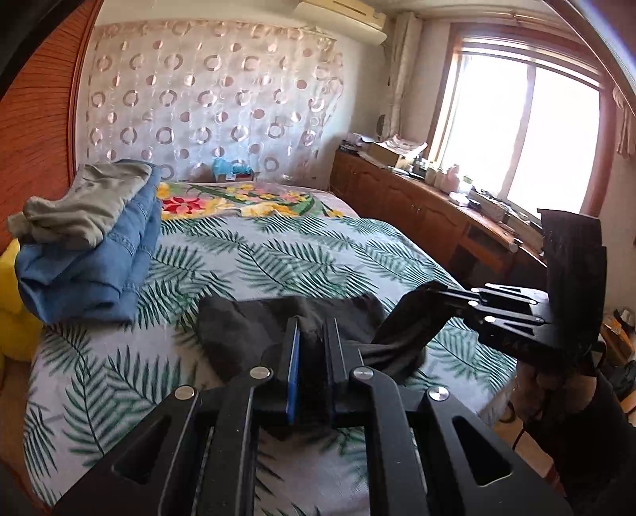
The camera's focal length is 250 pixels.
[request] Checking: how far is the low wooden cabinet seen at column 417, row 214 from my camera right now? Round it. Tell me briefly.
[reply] Somewhere near 5 ft.
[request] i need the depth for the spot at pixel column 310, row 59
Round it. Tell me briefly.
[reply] 5 ft from the camera.
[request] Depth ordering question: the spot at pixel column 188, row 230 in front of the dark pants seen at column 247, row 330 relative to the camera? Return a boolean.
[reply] False
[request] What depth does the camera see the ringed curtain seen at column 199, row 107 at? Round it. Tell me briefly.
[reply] Roughly 5 ft.
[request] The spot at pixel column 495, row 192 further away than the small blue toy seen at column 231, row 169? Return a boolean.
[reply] False
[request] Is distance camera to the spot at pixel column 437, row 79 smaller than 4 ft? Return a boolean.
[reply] False
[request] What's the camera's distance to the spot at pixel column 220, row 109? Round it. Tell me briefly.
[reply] I'd estimate 5 ft.
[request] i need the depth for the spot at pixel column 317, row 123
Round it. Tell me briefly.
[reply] Close to 7 ft.
